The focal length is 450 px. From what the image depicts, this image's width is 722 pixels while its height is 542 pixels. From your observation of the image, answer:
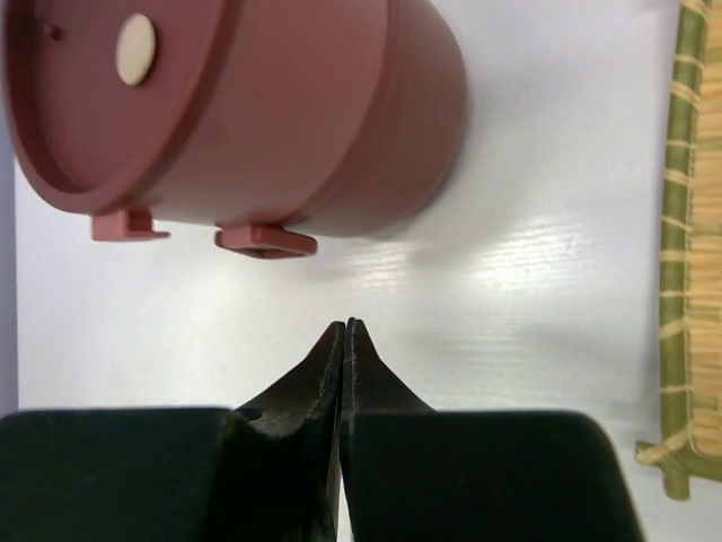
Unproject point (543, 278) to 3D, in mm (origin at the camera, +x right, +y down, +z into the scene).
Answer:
(89, 2, 220)

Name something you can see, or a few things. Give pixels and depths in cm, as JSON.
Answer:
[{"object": "lunch box", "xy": [295, 113], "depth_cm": 13.5}]

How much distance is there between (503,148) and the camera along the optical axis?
0.232m

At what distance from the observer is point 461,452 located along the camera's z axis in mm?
32

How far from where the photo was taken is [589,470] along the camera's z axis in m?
0.031

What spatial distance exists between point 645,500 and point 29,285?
2.258 feet

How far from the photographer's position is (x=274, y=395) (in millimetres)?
86

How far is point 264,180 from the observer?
0.148 m

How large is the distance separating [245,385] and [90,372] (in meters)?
0.251

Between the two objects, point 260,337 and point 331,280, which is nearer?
point 331,280

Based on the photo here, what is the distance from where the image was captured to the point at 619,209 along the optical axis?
0.661ft

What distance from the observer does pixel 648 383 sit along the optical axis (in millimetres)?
194

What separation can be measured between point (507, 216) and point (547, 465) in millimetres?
213

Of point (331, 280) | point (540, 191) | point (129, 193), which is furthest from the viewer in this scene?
point (331, 280)

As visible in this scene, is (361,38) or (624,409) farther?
(624,409)

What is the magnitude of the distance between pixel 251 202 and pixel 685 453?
186mm

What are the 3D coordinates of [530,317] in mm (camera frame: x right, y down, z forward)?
(84, 22, 222)

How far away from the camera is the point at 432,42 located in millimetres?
178
